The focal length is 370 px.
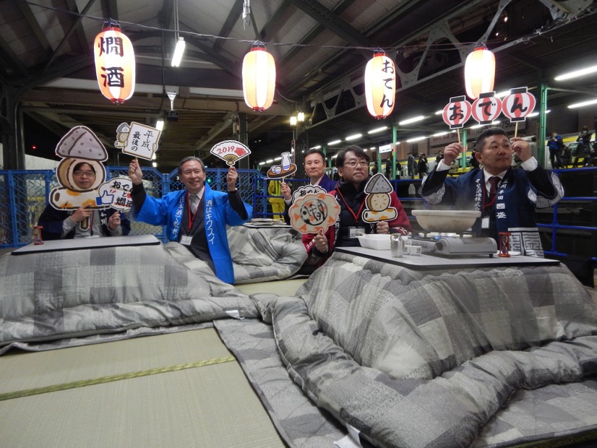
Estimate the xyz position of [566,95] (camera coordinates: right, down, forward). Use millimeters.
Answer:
(6378, -3056, 8727)

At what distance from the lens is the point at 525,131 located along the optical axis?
38.1ft

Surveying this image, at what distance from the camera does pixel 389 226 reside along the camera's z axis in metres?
2.71

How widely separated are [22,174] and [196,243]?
18.1ft

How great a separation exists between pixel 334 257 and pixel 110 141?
16.3 meters

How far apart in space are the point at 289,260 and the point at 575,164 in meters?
6.55

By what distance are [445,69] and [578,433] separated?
21.4 ft

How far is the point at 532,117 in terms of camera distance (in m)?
10.3

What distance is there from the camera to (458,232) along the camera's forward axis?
1816mm

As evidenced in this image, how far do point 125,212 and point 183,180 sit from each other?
2.36ft

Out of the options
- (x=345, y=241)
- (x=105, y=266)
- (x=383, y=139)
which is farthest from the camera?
(x=383, y=139)

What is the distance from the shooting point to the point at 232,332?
2.13 metres

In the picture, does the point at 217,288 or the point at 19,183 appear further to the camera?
the point at 19,183

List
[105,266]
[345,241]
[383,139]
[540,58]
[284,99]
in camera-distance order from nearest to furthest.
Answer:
1. [105,266]
2. [345,241]
3. [540,58]
4. [284,99]
5. [383,139]

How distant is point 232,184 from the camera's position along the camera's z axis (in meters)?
3.00

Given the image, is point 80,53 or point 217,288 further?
point 80,53

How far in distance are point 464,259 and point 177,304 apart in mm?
1674

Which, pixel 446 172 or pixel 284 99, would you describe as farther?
pixel 284 99

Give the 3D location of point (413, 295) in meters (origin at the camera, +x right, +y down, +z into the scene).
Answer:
(0.44, 0.28, 1.42)

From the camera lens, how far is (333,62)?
330 inches

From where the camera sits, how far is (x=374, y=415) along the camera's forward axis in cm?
114

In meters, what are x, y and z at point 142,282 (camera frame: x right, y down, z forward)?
(-1.00, 0.38, 2.36)

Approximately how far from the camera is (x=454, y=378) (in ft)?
4.12
